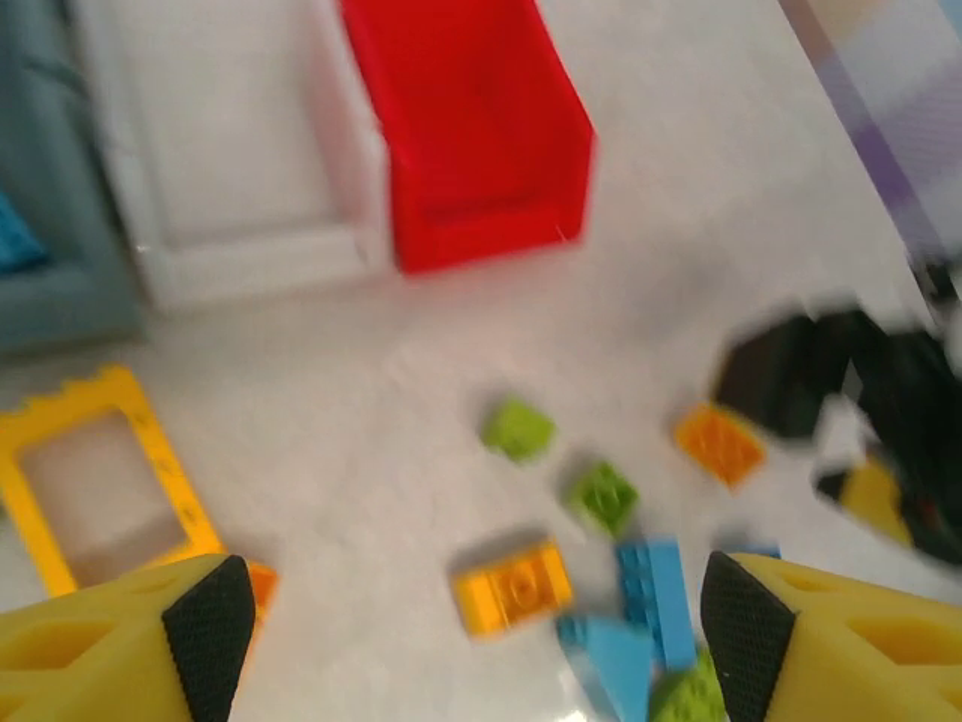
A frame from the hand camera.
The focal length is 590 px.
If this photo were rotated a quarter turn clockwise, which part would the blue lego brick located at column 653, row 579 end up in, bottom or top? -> bottom
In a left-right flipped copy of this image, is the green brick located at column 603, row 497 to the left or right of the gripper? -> left
